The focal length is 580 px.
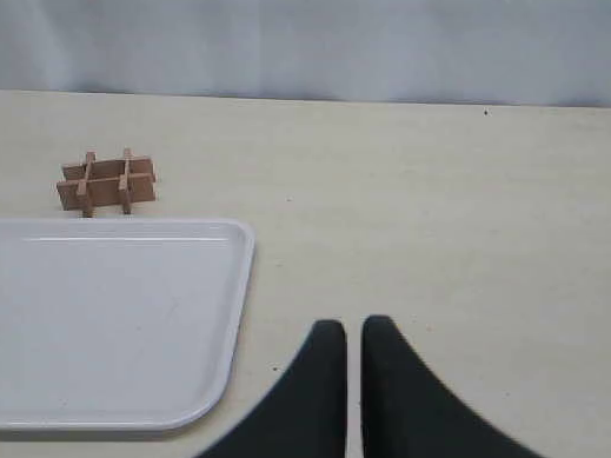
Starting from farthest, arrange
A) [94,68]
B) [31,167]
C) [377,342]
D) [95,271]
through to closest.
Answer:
1. [94,68]
2. [31,167]
3. [95,271]
4. [377,342]

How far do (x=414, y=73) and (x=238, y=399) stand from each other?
1.589 ft

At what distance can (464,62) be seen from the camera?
68.1cm

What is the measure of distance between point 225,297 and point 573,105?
520mm

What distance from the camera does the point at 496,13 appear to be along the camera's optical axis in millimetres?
643

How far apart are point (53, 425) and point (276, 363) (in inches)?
5.03

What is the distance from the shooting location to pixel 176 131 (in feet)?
2.116

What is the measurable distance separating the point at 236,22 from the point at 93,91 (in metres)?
0.209

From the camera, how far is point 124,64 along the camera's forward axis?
71.9 centimetres

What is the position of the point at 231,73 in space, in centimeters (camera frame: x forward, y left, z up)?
(71.5, 9.0, 19.0)

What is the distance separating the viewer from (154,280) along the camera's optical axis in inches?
16.98

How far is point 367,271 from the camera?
1.435 feet

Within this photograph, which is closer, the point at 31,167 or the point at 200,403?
the point at 200,403

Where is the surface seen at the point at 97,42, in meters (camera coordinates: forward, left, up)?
(0.705, 0.247, 0.221)

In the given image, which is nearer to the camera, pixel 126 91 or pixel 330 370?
pixel 330 370

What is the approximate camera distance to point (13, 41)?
0.712 metres

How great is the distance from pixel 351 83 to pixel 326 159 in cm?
16.6

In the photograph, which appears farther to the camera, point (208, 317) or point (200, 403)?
point (208, 317)

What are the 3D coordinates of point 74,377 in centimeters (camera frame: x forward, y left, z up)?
(36.0, 13.9, -8.9)

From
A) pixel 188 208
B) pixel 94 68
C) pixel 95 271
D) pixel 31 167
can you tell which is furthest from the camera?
pixel 94 68

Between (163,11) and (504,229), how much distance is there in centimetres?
45.3

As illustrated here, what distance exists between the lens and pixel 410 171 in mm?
567

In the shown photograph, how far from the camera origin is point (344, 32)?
669mm
